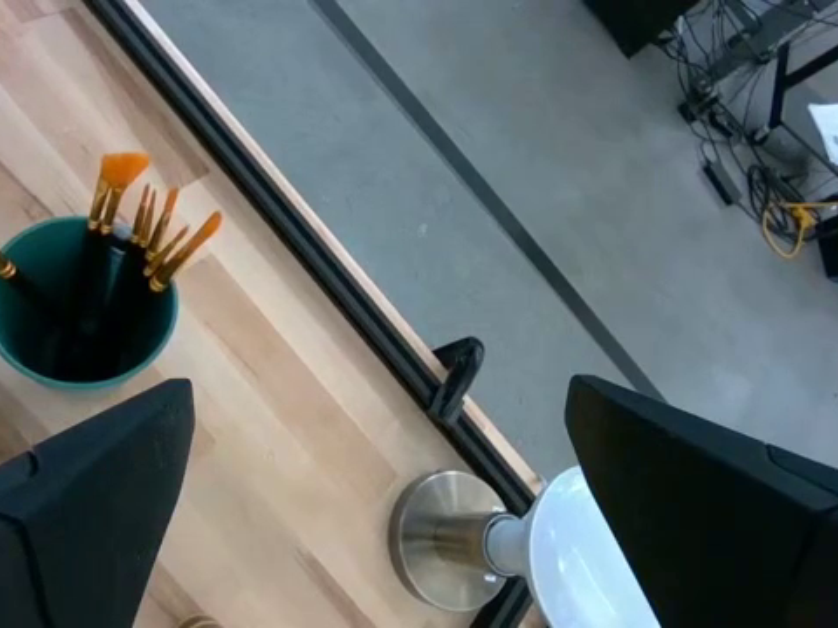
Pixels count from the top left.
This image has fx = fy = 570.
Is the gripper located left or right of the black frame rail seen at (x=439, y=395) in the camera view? Left.
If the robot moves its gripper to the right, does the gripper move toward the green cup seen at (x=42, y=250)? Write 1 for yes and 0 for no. 0
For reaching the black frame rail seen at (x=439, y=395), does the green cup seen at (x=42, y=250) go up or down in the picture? Down.
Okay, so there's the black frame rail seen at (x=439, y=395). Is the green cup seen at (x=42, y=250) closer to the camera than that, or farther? Closer.
